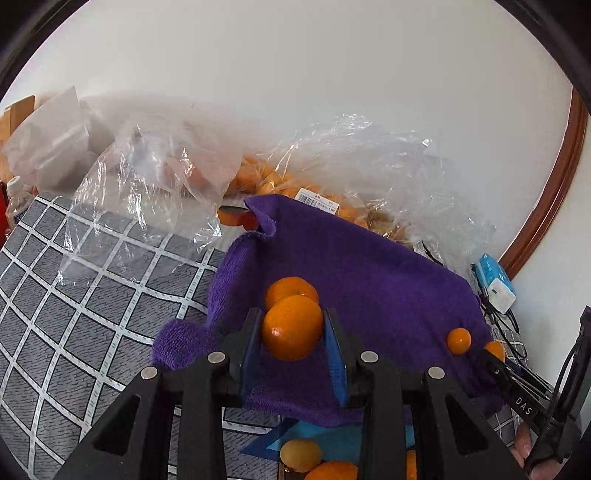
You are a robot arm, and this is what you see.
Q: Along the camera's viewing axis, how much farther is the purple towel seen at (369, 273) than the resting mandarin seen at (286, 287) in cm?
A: 9.8
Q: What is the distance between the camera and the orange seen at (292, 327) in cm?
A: 9.9
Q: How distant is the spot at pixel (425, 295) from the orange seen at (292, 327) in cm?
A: 24.9
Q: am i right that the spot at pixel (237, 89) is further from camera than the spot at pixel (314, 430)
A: Yep
